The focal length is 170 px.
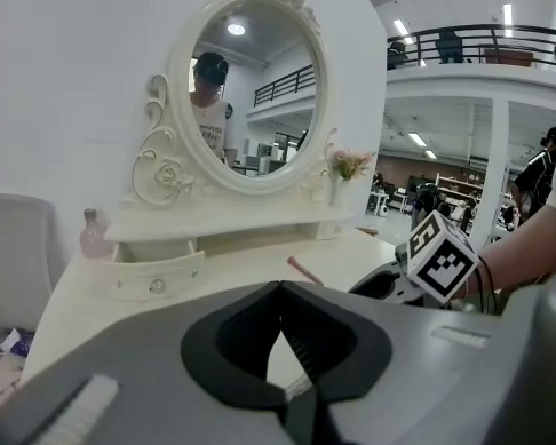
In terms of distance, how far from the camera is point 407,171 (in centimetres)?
420.1

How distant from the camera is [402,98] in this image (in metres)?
2.007

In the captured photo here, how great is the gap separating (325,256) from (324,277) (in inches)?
4.15

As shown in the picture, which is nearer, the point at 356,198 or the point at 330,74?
the point at 330,74

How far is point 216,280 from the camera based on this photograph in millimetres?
345

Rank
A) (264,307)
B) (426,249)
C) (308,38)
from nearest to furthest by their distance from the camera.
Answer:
(264,307)
(426,249)
(308,38)

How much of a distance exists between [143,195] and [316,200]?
58.1cm

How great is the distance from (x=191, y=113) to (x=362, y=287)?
500 millimetres

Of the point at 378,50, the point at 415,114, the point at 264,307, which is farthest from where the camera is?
the point at 415,114

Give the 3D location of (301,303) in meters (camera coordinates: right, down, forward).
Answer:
(0.012, 0.043, 0.089)

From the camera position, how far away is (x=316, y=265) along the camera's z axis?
0.450 metres

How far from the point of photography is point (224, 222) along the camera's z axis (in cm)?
40.3

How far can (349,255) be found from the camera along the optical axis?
1.721ft

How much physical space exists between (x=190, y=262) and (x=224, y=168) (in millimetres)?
260

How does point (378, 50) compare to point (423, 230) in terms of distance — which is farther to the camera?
point (378, 50)

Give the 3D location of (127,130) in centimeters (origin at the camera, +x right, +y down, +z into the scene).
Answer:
(-36.6, -20.6, 30.0)

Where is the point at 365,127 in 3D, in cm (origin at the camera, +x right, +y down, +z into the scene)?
(44.4, -46.8, 72.5)

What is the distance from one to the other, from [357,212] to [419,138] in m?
4.379

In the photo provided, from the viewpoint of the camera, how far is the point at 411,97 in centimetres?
186.3

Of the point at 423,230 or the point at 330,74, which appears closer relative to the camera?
the point at 423,230

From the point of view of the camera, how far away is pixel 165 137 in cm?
32.5

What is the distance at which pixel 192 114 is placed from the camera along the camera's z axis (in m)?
0.331

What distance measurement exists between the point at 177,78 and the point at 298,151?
1.452ft
